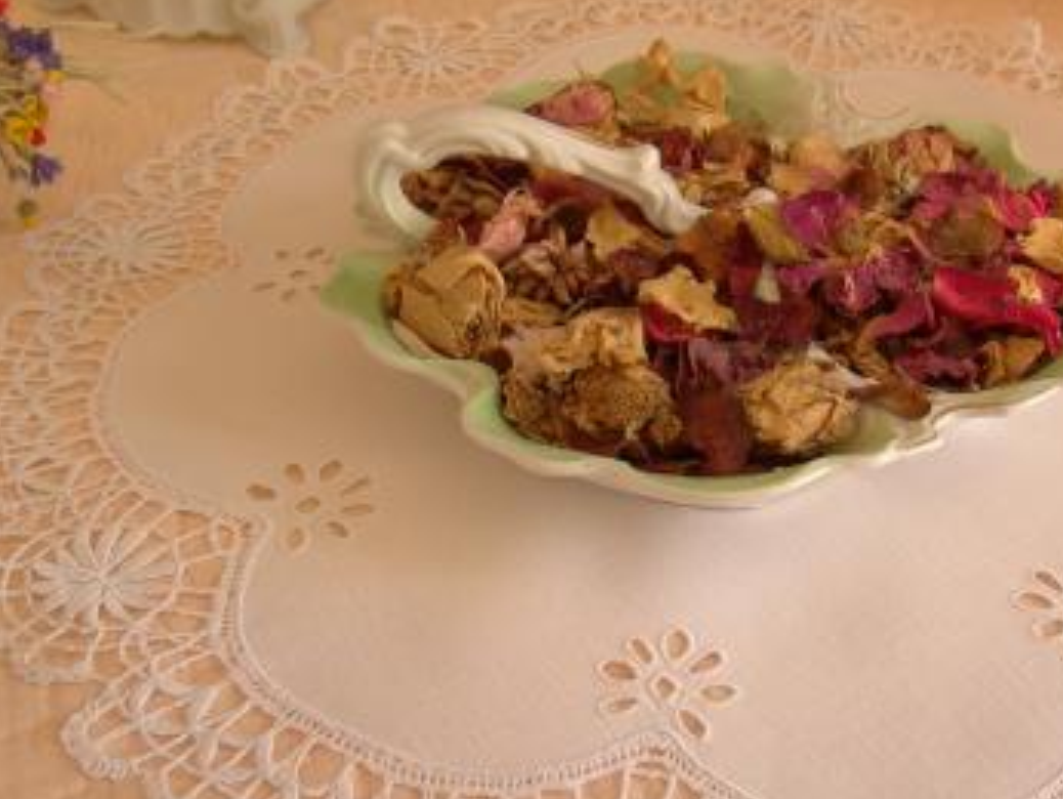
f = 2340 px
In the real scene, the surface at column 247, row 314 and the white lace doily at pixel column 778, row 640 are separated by 227 mm, point to point.
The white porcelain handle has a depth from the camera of 704 mm.
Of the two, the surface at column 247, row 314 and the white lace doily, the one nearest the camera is the white lace doily.
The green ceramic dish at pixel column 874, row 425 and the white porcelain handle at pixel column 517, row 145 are 138 mm apart.
